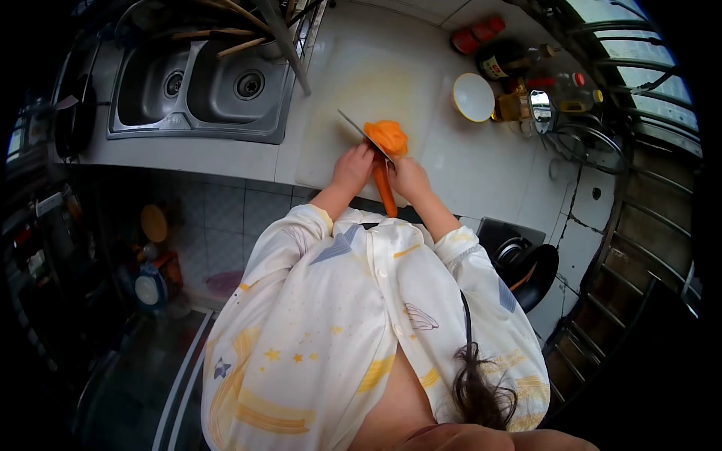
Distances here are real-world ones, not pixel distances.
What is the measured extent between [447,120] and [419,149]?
11.9 centimetres

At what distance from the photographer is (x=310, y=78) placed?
1.548 feet

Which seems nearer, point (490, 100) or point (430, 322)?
point (430, 322)

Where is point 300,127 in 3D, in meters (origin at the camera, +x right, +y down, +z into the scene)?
(-0.137, -0.232, 0.513)

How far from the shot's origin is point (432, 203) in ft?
1.406

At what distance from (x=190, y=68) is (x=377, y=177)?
619mm

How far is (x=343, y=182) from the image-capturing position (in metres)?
0.451

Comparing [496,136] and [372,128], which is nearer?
[372,128]

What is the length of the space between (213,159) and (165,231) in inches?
31.57

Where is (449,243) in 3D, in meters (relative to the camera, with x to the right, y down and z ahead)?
(0.164, 0.036, 0.385)

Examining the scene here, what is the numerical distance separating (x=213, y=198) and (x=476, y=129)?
1.402 meters

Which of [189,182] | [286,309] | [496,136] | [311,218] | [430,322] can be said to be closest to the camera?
[286,309]

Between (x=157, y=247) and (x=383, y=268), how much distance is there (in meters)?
1.508

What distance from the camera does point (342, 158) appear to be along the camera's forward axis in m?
0.469

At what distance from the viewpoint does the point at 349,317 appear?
0.207m

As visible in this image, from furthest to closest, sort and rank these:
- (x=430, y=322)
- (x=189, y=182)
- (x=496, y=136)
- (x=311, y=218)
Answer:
(x=189, y=182) > (x=496, y=136) > (x=311, y=218) > (x=430, y=322)

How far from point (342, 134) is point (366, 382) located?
0.498 meters

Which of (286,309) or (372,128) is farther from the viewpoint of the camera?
(372,128)

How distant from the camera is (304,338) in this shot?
193 millimetres

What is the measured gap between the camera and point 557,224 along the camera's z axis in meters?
0.700

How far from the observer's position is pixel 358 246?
13.82 inches

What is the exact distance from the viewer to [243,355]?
0.162 metres

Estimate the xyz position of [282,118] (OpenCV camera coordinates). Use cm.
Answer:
(-18.0, -25.7, 50.1)
